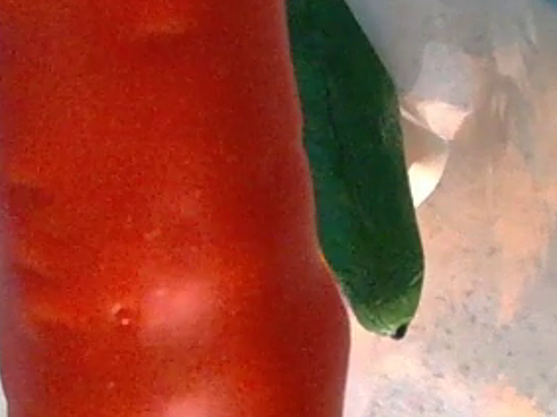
<question>What is the range offset of the spot at <504, 205> behind the spot at <93, 398>?</question>
<answer>By about 15.9 cm.</answer>
<question>Please report the distance between the lens and the spot at <38, 382>.</question>
<answer>It's roughly 6.7 cm from the lens.</answer>
<question>From the camera, how far is the chili located at <148, 274>?</question>
<answer>Somewhere near 6.6 cm.</answer>
<question>please estimate depth for the spot at <520, 107></question>
<answer>Its depth is about 21.9 cm.</answer>
<question>Is the spot at <205, 333> more than 3 cm from where the picture was taken?</question>
<answer>Yes.</answer>
<question>Estimate how far from the lens the spot at <323, 382> is.</question>
<answer>Depth: 7.5 cm.</answer>
<question>need distance the chili located at <148, 274> to the spot at <180, 335></question>
<answer>Straight line: 0.6 cm.</answer>
